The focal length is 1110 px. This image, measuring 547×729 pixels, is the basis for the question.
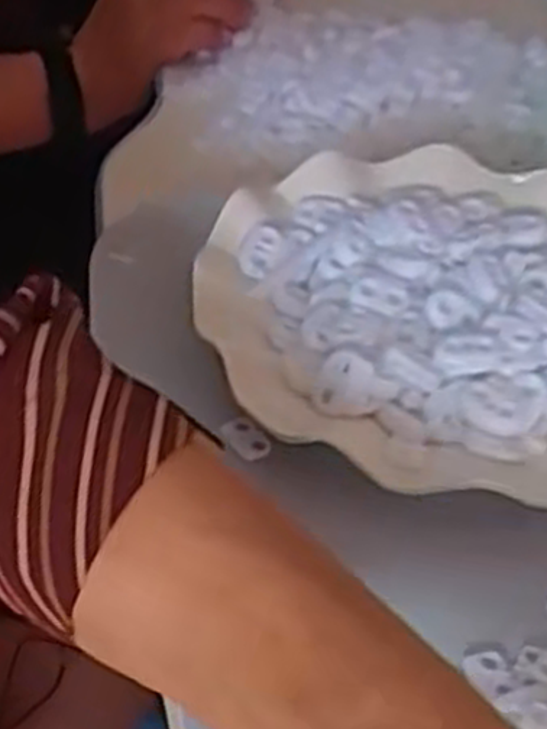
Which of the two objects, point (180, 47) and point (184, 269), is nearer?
point (184, 269)

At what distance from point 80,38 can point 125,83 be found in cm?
5.6

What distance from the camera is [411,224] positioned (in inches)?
16.94

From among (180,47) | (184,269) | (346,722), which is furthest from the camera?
(180,47)

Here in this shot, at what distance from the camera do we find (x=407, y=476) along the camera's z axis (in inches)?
13.71

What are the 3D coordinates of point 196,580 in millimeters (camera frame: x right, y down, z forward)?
(-16, 46, 232)

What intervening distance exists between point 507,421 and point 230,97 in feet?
1.302

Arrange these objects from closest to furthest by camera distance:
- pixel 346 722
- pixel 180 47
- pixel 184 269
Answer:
pixel 346 722, pixel 184 269, pixel 180 47

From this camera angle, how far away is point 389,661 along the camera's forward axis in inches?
8.77

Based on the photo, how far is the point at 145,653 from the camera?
0.243 m

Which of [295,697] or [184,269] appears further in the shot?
[184,269]

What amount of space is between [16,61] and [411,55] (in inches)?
10.42

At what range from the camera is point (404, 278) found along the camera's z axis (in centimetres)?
41.4

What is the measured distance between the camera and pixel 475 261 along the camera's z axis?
42.1 cm

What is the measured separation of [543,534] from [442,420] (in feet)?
0.166

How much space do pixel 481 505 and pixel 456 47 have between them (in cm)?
41.8

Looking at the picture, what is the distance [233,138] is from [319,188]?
0.227 m

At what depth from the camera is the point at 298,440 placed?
35.3 centimetres

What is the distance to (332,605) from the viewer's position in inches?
9.19

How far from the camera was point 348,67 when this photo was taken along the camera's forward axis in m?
0.703

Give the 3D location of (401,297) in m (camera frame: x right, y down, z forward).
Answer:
(0.044, -0.022, 0.410)

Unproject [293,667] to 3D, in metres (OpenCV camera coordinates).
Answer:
(0.004, 0.061, 0.220)
